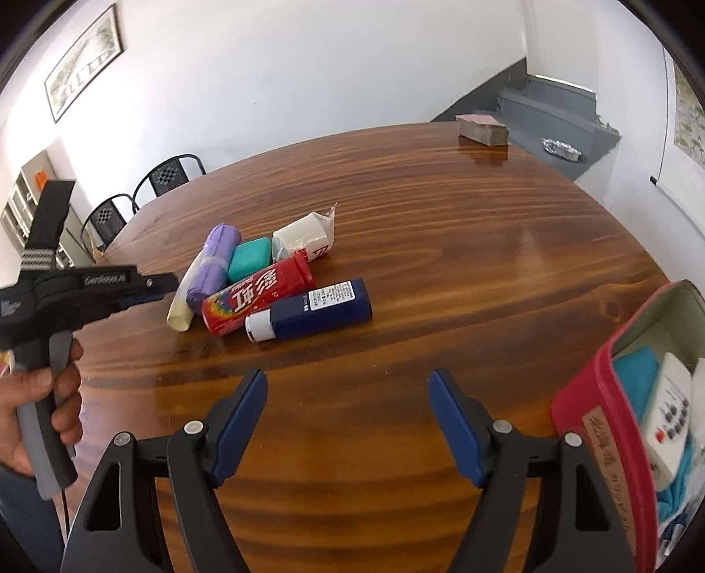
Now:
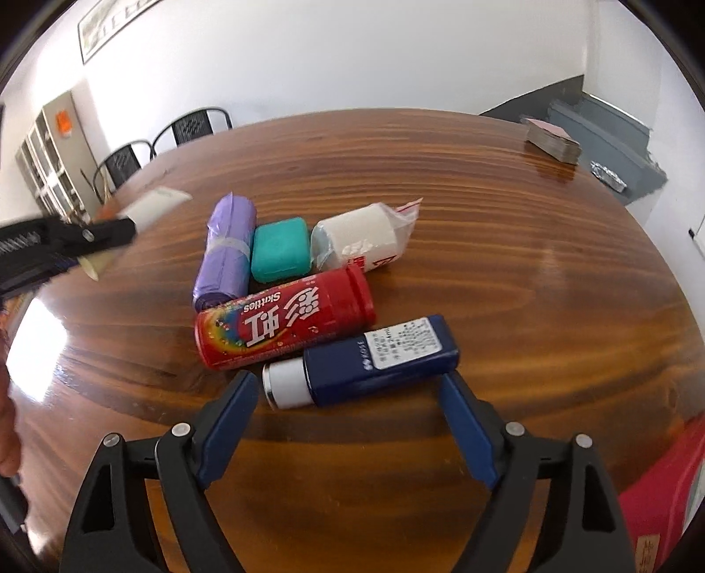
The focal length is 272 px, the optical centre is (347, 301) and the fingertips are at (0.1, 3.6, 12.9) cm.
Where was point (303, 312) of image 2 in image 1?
[267, 284]
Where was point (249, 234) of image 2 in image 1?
[230, 252]
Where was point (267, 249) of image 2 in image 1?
[239, 261]
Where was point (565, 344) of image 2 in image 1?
[469, 280]
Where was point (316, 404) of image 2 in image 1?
[277, 337]
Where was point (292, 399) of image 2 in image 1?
[263, 336]
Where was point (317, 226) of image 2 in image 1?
[273, 235]
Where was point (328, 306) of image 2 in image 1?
[282, 279]
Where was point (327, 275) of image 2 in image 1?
[281, 263]
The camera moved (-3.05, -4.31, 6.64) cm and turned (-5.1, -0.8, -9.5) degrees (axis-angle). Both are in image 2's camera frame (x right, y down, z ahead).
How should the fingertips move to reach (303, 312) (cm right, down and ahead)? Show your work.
Same point in image 1: (267, 284)
Lens distortion: small
Without the rotation = (267, 284) rotated by (5.1, 0.8, 9.5) degrees = (276, 247)
Shift in y = 247 - 312 = -65 px
Pixels from centre = 247 - 301 = -54 px
Depth = (focal length * move down - pixels from centre * move ahead) / shift = (272 * (-4.31) - (-54) * 6.64) / (-65) = (-1172.32 - (-358.56)) / (-65) = -813.76 / (-65) = 12.5 cm
Right of the camera = (x - centre x) * depth / focal length = (303 - 347) * 12.5 / 272 = -2.0 cm
Down from the camera = (y - centre y) * depth / focal length = (312 - 301) * 12.5 / 272 = 0.5 cm
Offset = (right, down, depth) - fingertips = (-2.0, 0.5, 12.5) - (0.1, 3.6, 12.9) = (-2.1, -3.1, -0.4) cm
Between the fingers? no
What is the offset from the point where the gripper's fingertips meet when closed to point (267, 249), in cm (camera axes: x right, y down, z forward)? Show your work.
Same point in image 1: (239, 261)
Lens distortion: too large to triangulate
Depth ≈ 17.0 cm
Right of the camera ≈ -5.2 cm
Down from the camera ≈ -3.4 cm
Offset = (right, down, depth) - fingertips = (-5.2, -3.4, 17.0) - (0.1, 3.6, 12.9) = (-5.3, -7.0, 4.1) cm
Between the fingers? no
